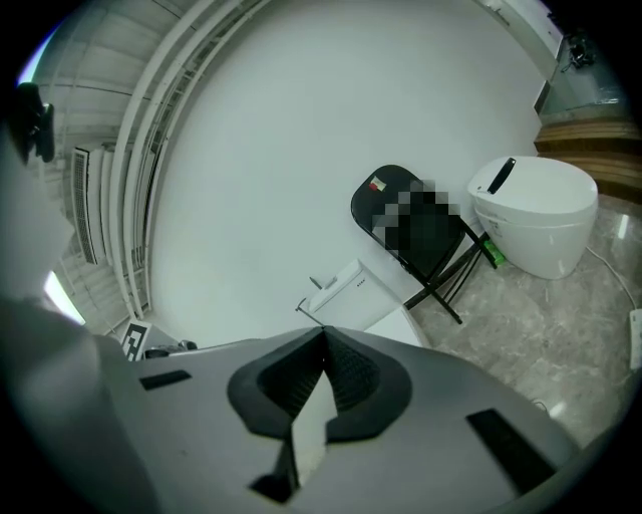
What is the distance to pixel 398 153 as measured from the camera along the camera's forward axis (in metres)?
0.767

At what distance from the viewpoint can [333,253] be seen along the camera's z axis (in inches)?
41.09

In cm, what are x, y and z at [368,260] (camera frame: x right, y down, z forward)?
(33.0, 5.3, 103.0)

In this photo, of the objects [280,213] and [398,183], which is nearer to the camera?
[398,183]

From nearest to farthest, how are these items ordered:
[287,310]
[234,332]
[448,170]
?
1. [448,170]
2. [287,310]
3. [234,332]

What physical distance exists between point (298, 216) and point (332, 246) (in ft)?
1.008

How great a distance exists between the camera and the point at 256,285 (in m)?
1.214

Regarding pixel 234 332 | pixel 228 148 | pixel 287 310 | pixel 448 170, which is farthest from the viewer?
pixel 234 332

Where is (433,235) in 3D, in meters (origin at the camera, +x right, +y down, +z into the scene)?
(0.654, -0.102, 0.763)

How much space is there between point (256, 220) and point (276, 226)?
0.536 feet

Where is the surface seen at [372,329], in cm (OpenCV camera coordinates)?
(26.7, 40.1, 71.9)

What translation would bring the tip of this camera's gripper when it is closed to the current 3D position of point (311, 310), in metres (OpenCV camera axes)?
(-0.048, 0.264, 0.694)

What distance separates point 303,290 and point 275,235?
475 millimetres

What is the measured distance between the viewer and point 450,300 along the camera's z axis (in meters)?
0.744

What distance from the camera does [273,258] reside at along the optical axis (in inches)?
43.86

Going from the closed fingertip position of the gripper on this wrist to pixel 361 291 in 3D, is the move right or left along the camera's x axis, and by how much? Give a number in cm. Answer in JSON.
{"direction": "right", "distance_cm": 20.6}

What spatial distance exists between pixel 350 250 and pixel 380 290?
0.381 metres

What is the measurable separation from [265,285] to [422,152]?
1491 mm

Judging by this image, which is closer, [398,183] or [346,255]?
[398,183]

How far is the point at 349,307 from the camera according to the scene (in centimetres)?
76.1

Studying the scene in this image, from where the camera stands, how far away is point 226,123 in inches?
32.18

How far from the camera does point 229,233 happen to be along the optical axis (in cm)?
110.1

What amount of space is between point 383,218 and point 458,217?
49.5cm

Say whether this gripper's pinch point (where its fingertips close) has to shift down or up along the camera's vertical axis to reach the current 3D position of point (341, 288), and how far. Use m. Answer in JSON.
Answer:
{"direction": "down", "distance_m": 0.123}

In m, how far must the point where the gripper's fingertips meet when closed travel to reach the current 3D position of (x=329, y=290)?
0.690

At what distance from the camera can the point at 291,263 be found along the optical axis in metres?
1.108
